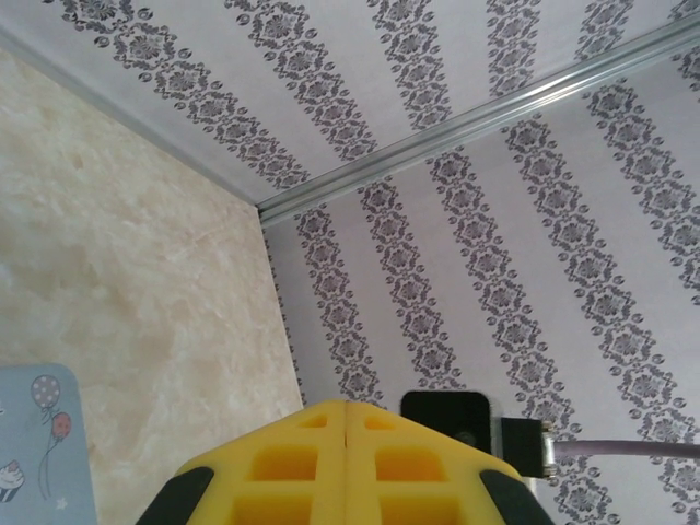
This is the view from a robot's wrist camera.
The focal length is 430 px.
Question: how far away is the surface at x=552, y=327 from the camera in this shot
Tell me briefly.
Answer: In camera coordinates, the surface at x=552, y=327 has a depth of 25.5 inches.

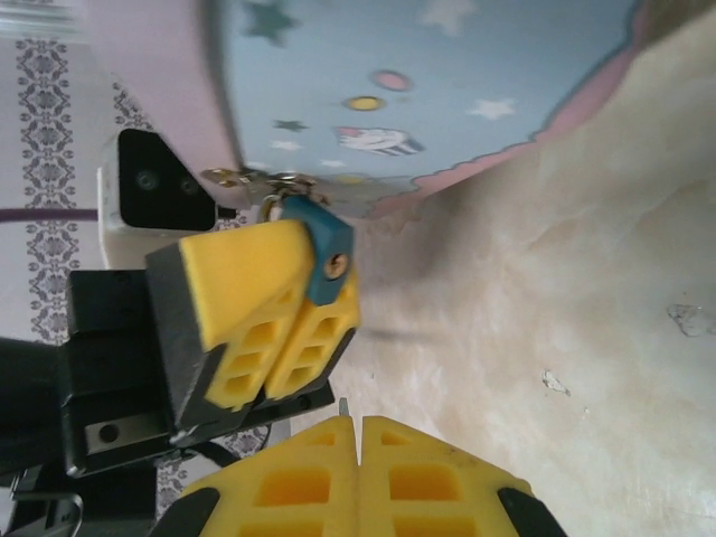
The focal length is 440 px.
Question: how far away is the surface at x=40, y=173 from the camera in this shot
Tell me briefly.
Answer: In camera coordinates, the surface at x=40, y=173 has a depth of 27.2 inches.

